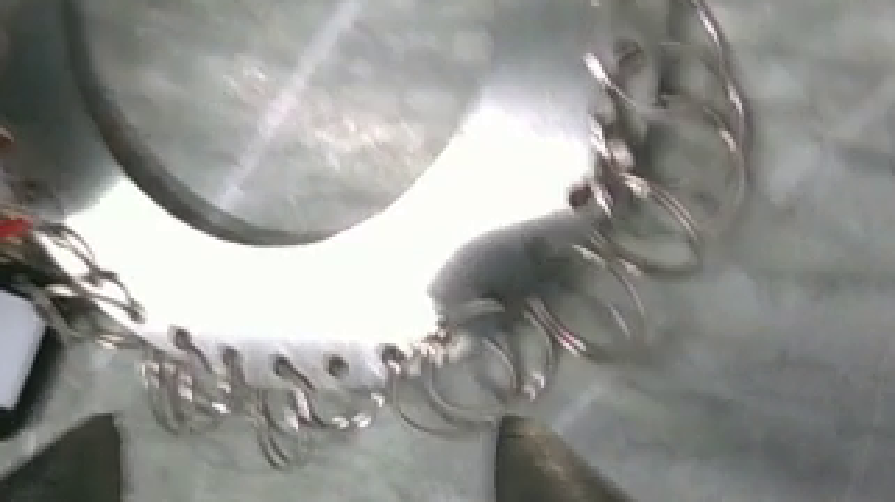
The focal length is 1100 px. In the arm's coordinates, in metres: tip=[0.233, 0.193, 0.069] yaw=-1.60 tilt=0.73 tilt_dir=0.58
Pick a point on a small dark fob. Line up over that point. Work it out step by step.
Small dark fob: pixel (4, 350)
Going straight down, the gripper lands at: (461, 324)
Gap right in the picture: about -0.104 m
Gap up in the picture: about -0.019 m
Picture right, in the arm's axes = (cos(yaw), sin(yaw)) = (cos(-1.60), sin(-1.60)) = (-0.029, -1.000)
Picture up, in the arm's axes = (-sin(yaw), cos(yaw)) = (1.000, -0.029)
Move = gap right * picture right + gap up * picture up = -0.104 * (-0.029, -1.000) + (-0.019) * (1.000, -0.029) = (-0.016, 0.105) m
New position = tip + move = (0.233, 0.193) + (-0.016, 0.105) = (0.217, 0.298) m
Distance to move = sqrt((-0.016)^2 + 0.105^2) = 0.106 m
Lined up before the move (within 0.02 m)? 0.106 >= 0.02, so no
